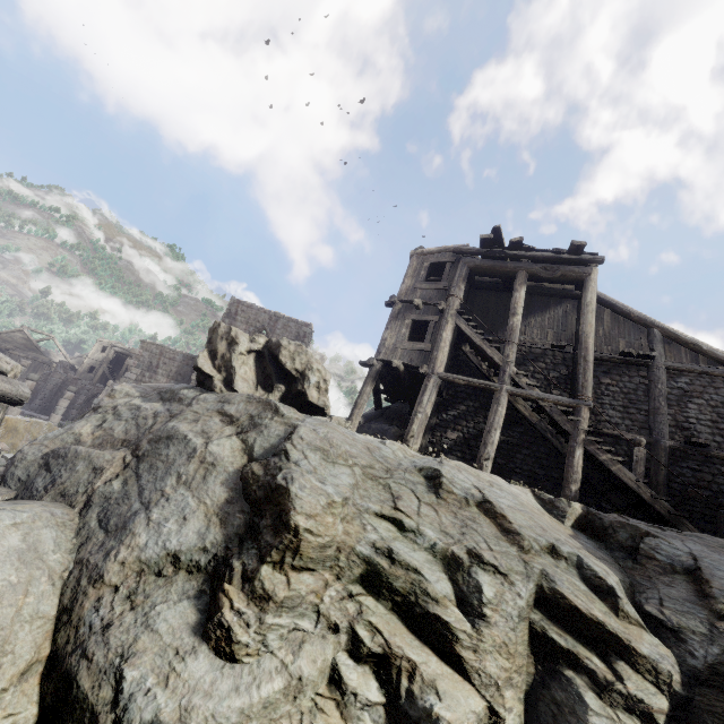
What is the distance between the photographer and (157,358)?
81.7 feet

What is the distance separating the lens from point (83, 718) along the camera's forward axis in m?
4.35

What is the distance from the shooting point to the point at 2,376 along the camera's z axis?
817 cm

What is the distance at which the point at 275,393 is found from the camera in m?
9.69

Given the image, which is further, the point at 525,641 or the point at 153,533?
the point at 153,533

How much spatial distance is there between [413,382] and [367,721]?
1114 cm

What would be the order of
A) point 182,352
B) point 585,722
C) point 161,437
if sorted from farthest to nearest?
point 182,352, point 161,437, point 585,722

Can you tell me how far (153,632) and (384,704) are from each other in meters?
3.27

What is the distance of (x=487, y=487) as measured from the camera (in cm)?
779

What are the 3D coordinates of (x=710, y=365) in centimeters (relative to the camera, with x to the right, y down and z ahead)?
(1196, 14, 1241)

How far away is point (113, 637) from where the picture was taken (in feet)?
16.1

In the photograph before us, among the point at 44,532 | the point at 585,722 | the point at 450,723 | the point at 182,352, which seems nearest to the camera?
the point at 450,723

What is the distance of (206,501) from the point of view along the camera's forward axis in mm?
6543

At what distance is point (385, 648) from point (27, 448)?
10108mm

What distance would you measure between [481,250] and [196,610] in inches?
550

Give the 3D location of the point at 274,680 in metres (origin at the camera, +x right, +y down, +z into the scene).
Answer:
(-1.11, 4.05, 4.60)

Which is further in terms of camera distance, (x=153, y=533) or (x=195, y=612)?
(x=153, y=533)

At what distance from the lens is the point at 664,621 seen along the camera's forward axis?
5891 millimetres

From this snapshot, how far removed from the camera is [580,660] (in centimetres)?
543

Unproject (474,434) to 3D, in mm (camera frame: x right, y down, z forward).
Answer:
(4244, 2751, 13648)

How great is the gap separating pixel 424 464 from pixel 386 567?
275 cm

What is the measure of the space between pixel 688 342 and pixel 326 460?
548 inches

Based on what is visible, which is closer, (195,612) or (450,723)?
(450,723)
